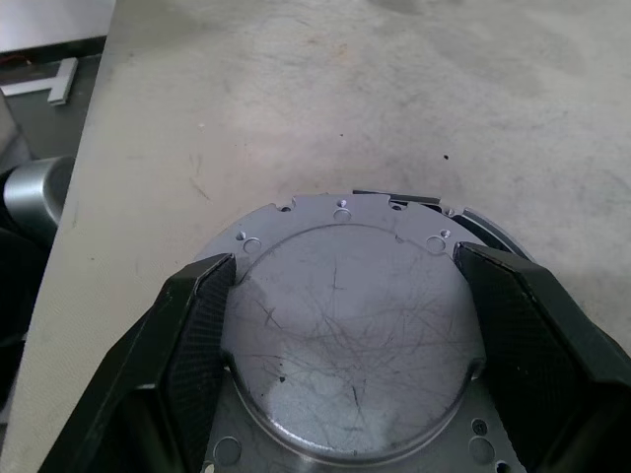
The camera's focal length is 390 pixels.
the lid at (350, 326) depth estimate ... 3.5 inches.
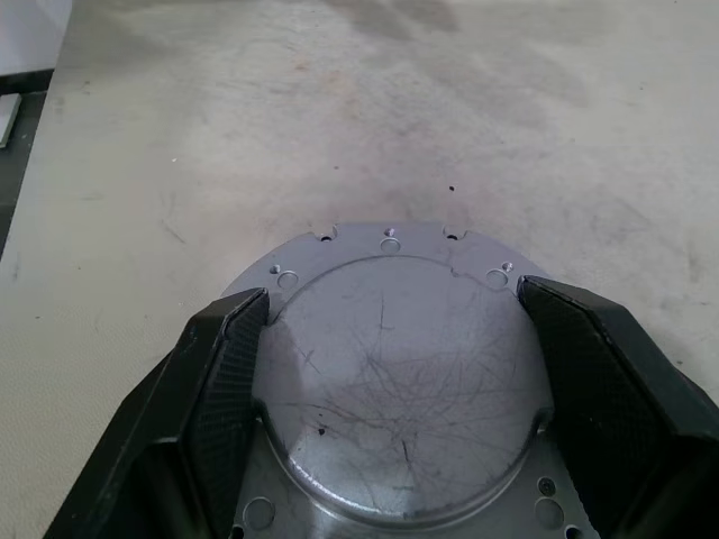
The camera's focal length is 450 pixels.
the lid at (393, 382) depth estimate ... 3.5 inches.
